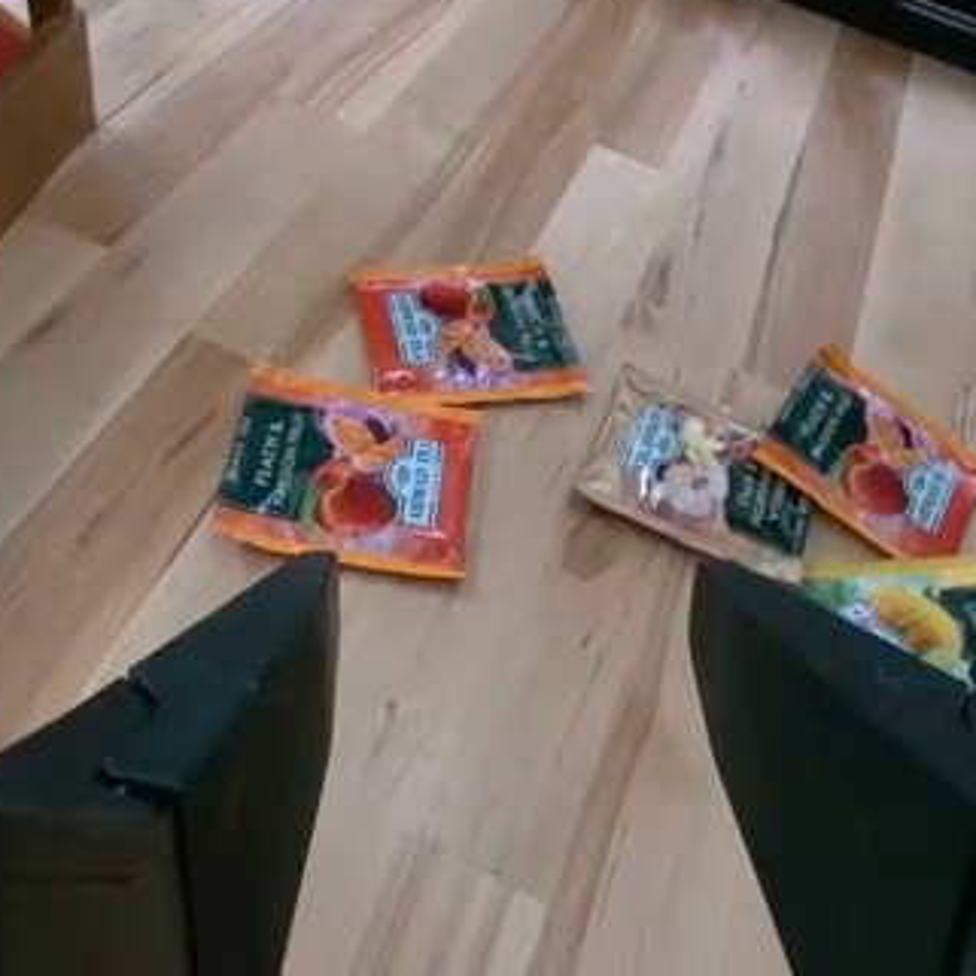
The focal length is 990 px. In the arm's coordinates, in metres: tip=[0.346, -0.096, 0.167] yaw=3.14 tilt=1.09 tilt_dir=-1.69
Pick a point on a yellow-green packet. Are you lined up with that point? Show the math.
Yellow-green packet: pixel (937, 606)
Going straight down, the gripper lands at: (338, 968)
Gap right in the picture ≈ 0.181 m
Gap up in the picture ≈ 0.108 m
Picture right, in the arm's axes = (cos(yaw), sin(yaw)) = (cos(3.14), sin(3.14)) = (-1.000, 0.002)
Picture up, in the arm's axes = (-sin(yaw), cos(yaw)) = (-0.002, -1.000)
Move = gap right × picture right + gap up × picture up = 0.181 × (-1.000, 0.002) + 0.108 × (-0.002, -1.000) = (-0.181, -0.108) m
Target = tip + move = (0.346, -0.096) + (-0.181, -0.108) = (0.165, -0.204) m
Distance to move = √((-0.181)² + (-0.108)²) = 0.211 m
Lined up (within 0.02 m)? 0.211 ≥ 0.02, so no
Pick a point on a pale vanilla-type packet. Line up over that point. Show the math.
Pale vanilla-type packet: pixel (673, 472)
Going straight down, the gripper lands at: (338, 968)
Gap right in the picture ≈ 0.098 m
Gap up in the picture ≈ 0.149 m
Picture right, in the arm's axes = (cos(yaw), sin(yaw)) = (cos(3.14), sin(3.14)) = (-1.000, 0.002)
Picture up, in the arm's axes = (-sin(yaw), cos(yaw)) = (-0.002, -1.000)
Move = gap right × picture right + gap up × picture up = 0.098 × (-1.000, 0.002) + 0.149 × (-0.002, -1.000) = (-0.098, -0.149) m
Target = tip + move = (0.346, -0.096) + (-0.098, -0.149) = (0.248, -0.245) m
Distance to move = √((-0.098)² + (-0.149)²) = 0.178 m
Lined up already (within 0.02 m)? 0.178 ≥ 0.02, so no
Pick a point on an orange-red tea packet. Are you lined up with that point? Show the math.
Orange-red tea packet: pixel (351, 469)
Going straight down, the gripper lands at: (338, 968)
Gap right in the picture ≈ -0.007 m
Gap up in the picture ≈ 0.137 m
Picture right, in the arm's axes = (cos(yaw), sin(yaw)) = (cos(3.14), sin(3.14)) = (-1.000, 0.002)
Picture up, in the arm's axes = (-sin(yaw), cos(yaw)) = (-0.002, -1.000)
Move = gap right × picture right + gap up × picture up = -0.007 × (-1.000, 0.002) + 0.137 × (-0.002, -1.000) = (0.007, -0.137) m
Target = tip + move = (0.346, -0.096) + (0.007, -0.137) = (0.353, -0.233) m
Distance to move = √(0.007² + (-0.137)²) = 0.137 m
Lined up (within 0.02 m)? 0.137 ≥ 0.02, so no
